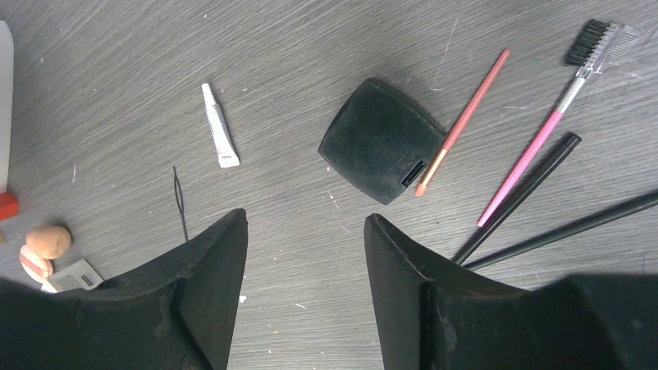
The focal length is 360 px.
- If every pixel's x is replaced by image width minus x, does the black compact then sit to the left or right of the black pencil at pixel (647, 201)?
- Right.
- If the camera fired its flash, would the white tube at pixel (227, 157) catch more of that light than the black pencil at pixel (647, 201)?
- No.
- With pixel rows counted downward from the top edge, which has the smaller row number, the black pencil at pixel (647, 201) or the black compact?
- The black compact.
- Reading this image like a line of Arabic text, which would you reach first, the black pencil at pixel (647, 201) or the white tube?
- The black pencil.
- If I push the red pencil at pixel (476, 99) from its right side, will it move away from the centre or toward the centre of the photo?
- Toward the centre.
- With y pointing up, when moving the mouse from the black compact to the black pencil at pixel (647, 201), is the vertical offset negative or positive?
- Negative.
